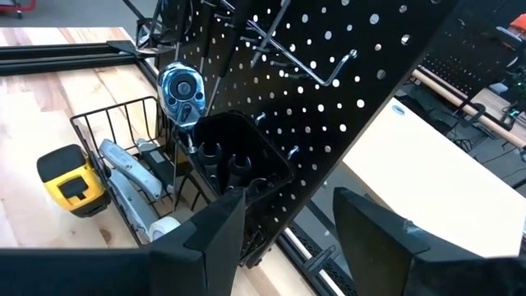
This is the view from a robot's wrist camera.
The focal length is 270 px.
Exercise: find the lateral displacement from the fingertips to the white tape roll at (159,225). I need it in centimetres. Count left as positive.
13.0
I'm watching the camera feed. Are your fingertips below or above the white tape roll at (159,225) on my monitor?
above
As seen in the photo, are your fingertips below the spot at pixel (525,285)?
no
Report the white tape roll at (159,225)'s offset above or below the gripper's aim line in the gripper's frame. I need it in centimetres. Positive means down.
13.1
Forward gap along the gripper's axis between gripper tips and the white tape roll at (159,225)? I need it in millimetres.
155
